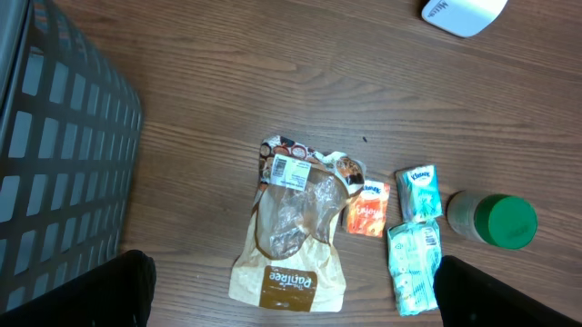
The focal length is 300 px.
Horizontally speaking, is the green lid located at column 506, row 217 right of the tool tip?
yes
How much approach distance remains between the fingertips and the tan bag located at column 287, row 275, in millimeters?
approx. 204 millimetres
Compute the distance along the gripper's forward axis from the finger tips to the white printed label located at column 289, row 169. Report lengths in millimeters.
approx. 267 millimetres
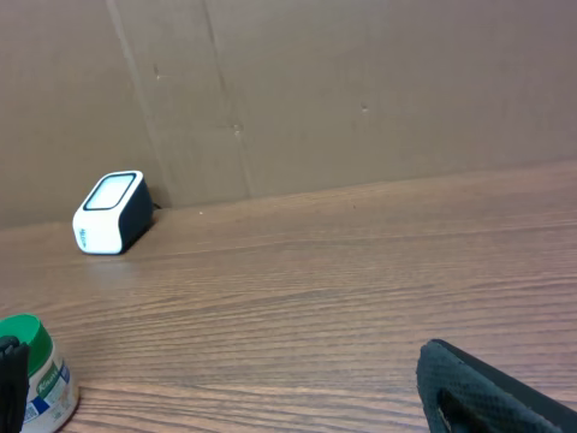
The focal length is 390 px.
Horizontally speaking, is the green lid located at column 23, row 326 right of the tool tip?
no
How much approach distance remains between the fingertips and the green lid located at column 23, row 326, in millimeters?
approx. 174 millimetres
